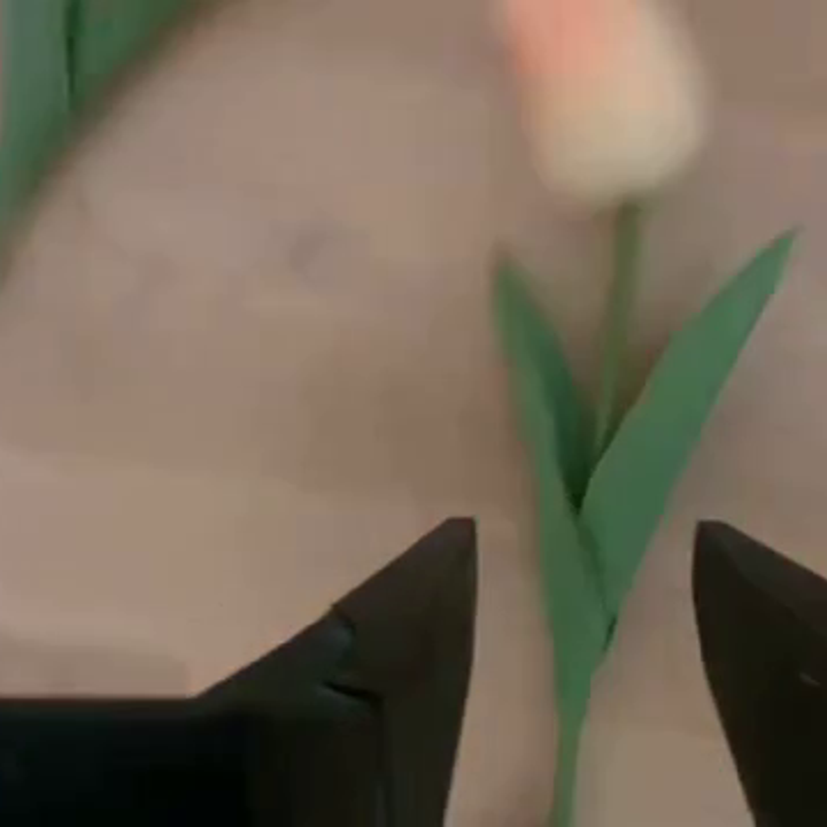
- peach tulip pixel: <603, 97>
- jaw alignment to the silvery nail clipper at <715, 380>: no silvery nail clipper visible
